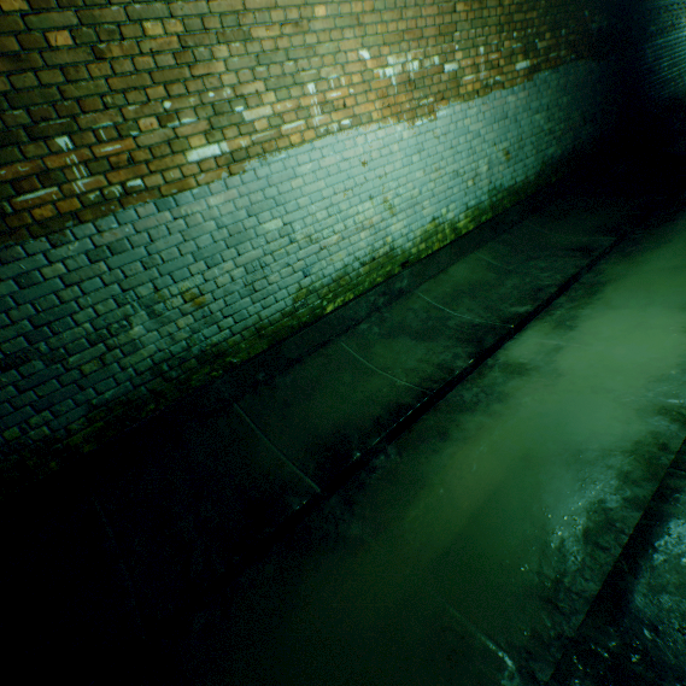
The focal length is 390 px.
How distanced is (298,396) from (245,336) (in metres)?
0.78

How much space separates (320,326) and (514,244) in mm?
3235

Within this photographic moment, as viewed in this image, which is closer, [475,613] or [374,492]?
[475,613]

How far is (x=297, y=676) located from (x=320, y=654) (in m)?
0.14

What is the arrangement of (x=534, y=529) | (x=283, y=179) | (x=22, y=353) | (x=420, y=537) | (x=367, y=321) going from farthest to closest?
(x=367, y=321), (x=283, y=179), (x=22, y=353), (x=420, y=537), (x=534, y=529)

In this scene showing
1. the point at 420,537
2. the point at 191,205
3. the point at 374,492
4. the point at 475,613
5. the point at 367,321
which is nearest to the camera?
the point at 475,613

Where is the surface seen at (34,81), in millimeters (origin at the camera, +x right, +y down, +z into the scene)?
(-2012, -1707, 2651)

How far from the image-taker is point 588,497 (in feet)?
6.89

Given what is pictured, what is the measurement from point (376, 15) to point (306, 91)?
46.5 inches

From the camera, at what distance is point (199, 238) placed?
3.45m

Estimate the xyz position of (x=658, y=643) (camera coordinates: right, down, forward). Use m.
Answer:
(1.18, 1.12, 1.36)

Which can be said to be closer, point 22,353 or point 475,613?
point 475,613

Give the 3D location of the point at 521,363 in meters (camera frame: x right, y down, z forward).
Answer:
(1.63, 0.19, 3.45)

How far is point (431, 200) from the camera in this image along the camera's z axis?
498 cm

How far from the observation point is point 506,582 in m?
1.86

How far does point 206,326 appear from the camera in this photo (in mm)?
3591

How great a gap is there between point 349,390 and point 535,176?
5133mm

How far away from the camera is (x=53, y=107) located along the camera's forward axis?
2744mm

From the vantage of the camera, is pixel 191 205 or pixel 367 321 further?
pixel 367 321

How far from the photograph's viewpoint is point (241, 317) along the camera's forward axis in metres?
3.77

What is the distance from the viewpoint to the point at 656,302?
3.57m

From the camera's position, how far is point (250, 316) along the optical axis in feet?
12.5

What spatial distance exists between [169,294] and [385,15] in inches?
142
